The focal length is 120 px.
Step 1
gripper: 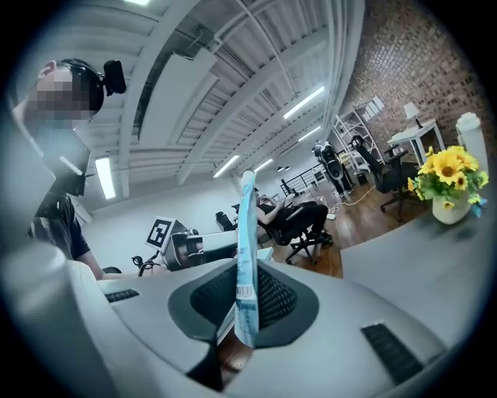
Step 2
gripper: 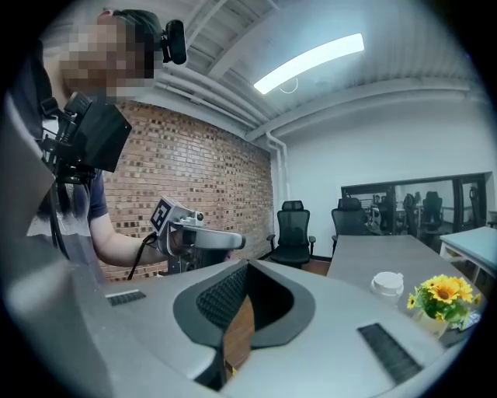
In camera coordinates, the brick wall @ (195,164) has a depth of 1.32 meters.
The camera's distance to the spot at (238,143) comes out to 1.90 meters.
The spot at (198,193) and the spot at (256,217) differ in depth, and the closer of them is the spot at (198,193).
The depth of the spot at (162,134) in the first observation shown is 1.46 meters.
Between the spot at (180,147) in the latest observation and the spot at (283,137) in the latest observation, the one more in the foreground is the spot at (180,147) in the latest observation.
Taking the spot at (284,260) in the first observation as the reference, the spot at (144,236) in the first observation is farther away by 0.67 meters.
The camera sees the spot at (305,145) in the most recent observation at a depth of 2.02 meters.
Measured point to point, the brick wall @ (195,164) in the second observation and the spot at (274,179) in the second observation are 1.69 meters apart.
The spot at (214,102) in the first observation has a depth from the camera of 1.75 meters.
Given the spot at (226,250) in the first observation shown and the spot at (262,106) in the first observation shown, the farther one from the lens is the spot at (262,106) in the first observation shown.
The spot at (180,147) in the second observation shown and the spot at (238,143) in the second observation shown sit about 1.01 meters from each other.
